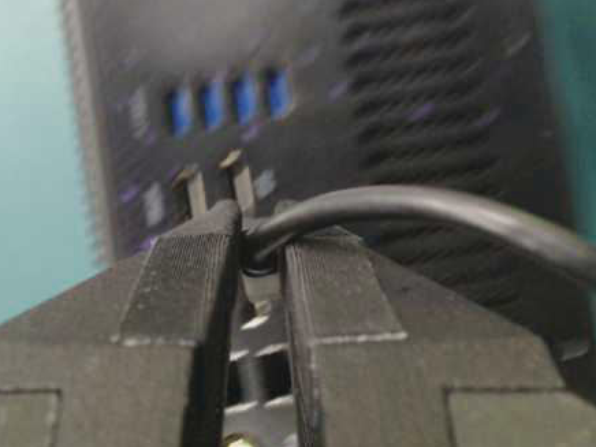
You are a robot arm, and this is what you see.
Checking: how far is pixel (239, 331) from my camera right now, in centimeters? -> roughly 22.1 centimeters
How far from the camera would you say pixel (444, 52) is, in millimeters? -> roughly 214 millimeters
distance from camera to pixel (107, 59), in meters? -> roughly 0.216 meters
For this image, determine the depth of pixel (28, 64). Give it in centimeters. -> roughly 41.0 centimeters
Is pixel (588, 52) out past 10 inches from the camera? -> yep
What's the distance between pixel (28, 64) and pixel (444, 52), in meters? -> roughly 0.255 meters
